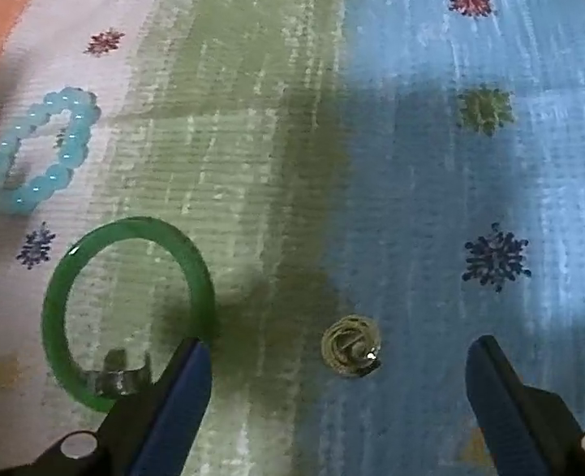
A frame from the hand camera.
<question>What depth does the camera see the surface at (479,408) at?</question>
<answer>100 mm</answer>
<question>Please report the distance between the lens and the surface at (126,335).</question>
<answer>180 mm</answer>
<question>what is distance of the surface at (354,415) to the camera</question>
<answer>149 mm</answer>
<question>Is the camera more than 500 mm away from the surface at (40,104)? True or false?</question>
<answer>false</answer>
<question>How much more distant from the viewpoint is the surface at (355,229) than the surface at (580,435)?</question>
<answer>100 mm</answer>
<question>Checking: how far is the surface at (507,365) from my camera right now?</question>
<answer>94 mm</answer>
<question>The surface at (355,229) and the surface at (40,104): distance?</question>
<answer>190 mm</answer>
